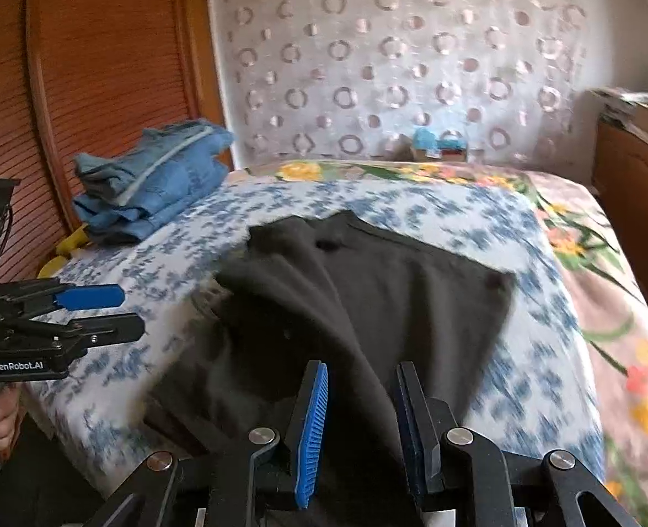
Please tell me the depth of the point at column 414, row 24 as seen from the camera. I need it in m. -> Approx. 1.550 meters
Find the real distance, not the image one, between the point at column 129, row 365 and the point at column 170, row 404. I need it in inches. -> Approx. 3.1 inches
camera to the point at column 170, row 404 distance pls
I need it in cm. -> Approx. 20.8 centimeters
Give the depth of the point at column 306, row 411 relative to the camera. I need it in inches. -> Approx. 3.3 inches
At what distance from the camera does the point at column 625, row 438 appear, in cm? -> Approx. 30.8 centimeters
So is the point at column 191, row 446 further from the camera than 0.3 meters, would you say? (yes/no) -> No
